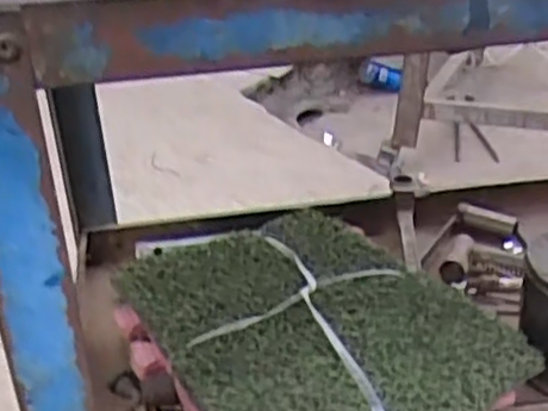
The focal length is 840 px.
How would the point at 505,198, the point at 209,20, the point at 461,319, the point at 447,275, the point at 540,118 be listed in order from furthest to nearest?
the point at 540,118 → the point at 505,198 → the point at 447,275 → the point at 461,319 → the point at 209,20

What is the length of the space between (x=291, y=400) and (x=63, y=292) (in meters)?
0.189

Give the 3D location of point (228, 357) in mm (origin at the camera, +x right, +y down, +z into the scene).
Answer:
(-32, 106, 584)

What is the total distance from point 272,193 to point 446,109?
52.3 cm

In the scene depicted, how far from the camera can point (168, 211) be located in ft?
5.472

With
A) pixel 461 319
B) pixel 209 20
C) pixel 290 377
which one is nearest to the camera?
pixel 209 20

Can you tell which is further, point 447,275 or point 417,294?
point 447,275

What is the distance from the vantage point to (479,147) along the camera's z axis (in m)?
2.219

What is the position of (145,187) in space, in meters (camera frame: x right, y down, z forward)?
(-0.247, -0.034, 1.657)

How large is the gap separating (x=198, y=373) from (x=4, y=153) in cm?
24.6

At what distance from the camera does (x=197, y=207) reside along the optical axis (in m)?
1.700

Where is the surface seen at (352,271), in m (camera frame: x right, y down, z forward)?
(0.065, 0.055, 0.696)

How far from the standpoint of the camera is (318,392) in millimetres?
546

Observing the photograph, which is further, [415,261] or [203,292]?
[415,261]

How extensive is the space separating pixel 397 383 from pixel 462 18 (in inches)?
10.45

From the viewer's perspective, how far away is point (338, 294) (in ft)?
2.174

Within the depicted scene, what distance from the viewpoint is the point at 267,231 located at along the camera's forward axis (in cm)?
78.2

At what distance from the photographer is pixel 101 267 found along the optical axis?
851 mm

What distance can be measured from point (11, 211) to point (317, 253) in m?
0.364

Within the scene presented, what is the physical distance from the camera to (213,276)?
0.693m

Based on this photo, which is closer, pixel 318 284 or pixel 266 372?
pixel 266 372

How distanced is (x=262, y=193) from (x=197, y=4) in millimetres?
1407

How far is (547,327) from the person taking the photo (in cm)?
61.3
